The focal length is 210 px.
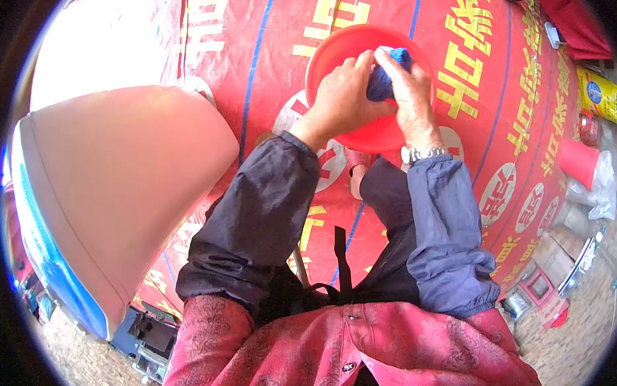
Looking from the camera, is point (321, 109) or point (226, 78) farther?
point (226, 78)

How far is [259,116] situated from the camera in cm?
69.4

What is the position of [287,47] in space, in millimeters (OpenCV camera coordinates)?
(-80, -490, 580)

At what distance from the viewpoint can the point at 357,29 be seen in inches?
13.37

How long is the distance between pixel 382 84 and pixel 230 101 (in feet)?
1.96

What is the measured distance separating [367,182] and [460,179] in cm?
40.5

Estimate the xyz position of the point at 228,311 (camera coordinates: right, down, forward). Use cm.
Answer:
(-8.6, 12.2, 18.2)

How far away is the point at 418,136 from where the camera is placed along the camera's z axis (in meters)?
0.23

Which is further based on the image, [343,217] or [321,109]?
[343,217]

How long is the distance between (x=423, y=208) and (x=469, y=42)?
865 millimetres

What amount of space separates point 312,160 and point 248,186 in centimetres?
7.4

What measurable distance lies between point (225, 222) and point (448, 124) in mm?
854

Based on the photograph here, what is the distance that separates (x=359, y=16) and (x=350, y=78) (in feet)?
1.84

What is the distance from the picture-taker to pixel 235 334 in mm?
165

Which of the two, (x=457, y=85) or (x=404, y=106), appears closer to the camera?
(x=404, y=106)

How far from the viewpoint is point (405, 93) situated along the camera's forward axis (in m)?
0.22

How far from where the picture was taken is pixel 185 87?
62.8 cm

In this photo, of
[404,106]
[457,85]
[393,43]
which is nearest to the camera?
[404,106]

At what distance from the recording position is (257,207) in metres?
0.22

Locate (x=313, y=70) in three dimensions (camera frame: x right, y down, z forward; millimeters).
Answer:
(7, -256, 387)

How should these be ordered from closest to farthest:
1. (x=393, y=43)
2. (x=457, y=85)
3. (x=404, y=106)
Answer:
(x=404, y=106) < (x=393, y=43) < (x=457, y=85)

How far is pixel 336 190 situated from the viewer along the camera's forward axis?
2.678ft

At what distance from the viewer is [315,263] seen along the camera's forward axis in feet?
3.24
